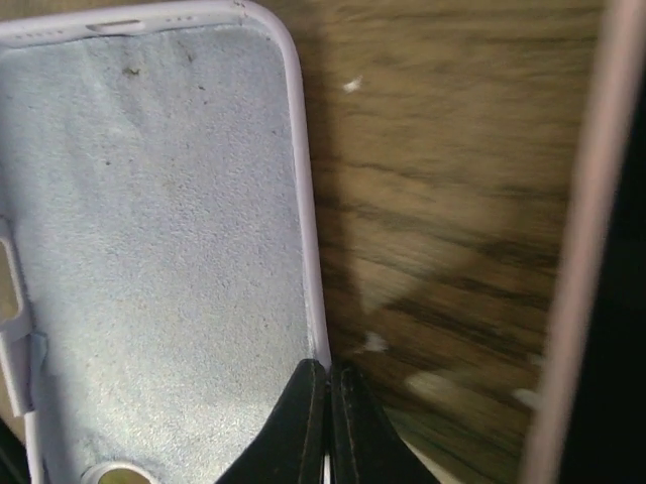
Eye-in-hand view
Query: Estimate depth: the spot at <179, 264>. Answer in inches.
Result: The spot at <179, 264> sits about 5.1 in away.
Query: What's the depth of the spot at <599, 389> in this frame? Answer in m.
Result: It's about 0.067 m away.
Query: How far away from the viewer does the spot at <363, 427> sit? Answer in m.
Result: Maybe 0.063 m.
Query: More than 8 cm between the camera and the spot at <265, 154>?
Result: Yes
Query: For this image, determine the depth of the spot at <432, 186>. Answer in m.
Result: It's 0.076 m away.
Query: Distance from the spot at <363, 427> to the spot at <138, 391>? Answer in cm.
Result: Around 11.9 cm.
